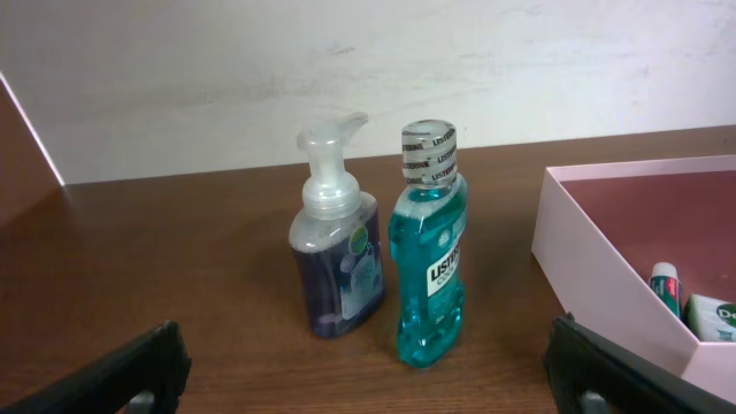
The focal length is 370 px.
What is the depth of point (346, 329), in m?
0.306
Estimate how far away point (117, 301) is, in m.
0.370
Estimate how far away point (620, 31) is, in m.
0.533
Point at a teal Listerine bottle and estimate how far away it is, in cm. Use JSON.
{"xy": [428, 219], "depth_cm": 21.1}
